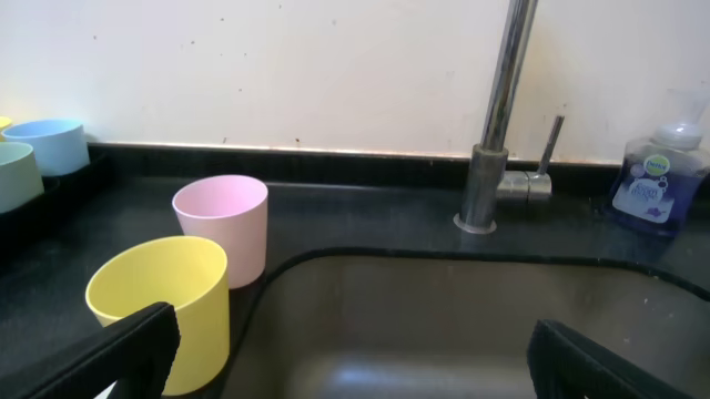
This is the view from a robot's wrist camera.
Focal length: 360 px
### How far away is the chrome faucet at (505, 111) from the hand's fingertips, in cm? Just the number.
32.0

